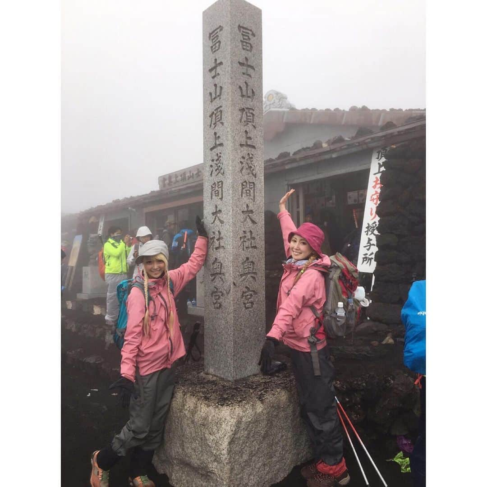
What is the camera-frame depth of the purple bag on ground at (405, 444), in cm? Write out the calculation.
Edge pixels: (404, 435), (404, 453)
Physical span parallel to the image plane ≈ 15.6 cm
Span in the image = 453 - 435 = 18 px
Focal length ≈ 370 px
Distance = focal length × physical span / span in the image = 370 × 15.6 / 18 = 320.7 cm
